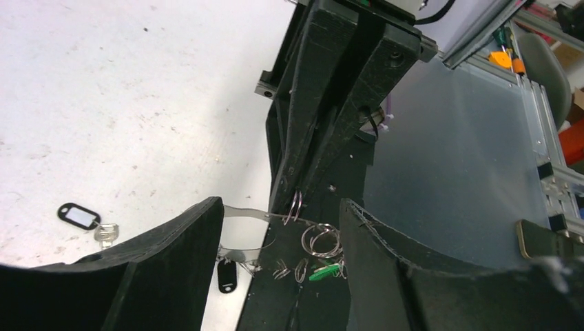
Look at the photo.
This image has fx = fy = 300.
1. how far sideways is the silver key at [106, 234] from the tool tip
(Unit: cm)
Just about 21.2 centimetres left.
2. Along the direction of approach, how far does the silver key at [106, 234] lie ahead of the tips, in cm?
About 7.7 centimetres.
